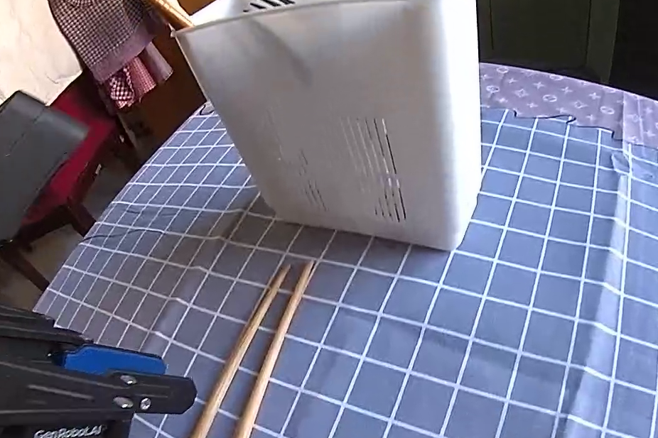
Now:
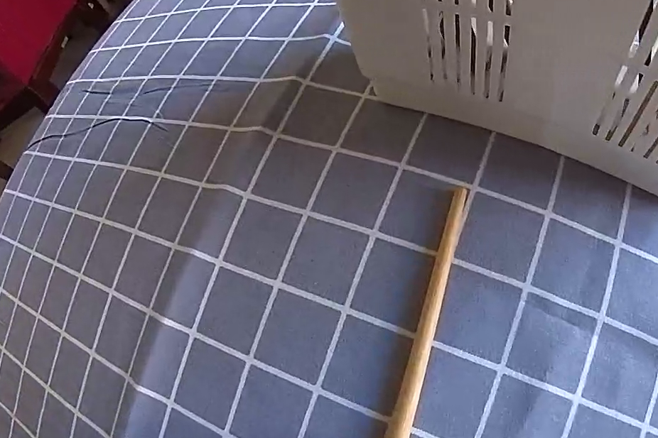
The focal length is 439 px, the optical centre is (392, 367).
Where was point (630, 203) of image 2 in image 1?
[410, 253]
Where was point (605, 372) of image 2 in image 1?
[380, 342]
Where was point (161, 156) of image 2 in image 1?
[167, 252]
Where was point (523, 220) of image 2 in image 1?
[341, 273]
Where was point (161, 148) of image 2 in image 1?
[166, 249]
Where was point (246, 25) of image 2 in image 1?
[221, 178]
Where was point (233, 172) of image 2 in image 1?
[203, 260]
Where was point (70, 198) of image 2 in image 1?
[110, 273]
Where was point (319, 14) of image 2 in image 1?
hidden
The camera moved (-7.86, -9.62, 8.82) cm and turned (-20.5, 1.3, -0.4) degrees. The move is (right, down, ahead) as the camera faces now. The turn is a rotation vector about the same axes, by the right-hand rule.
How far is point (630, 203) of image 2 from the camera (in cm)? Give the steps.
Match in image 1: (410, 253)
Lens distortion: too large to triangulate
Depth ≈ 13.0 cm
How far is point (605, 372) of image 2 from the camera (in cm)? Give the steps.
Match in image 1: (380, 342)
Lens distortion: too large to triangulate
Depth ≈ 12.7 cm
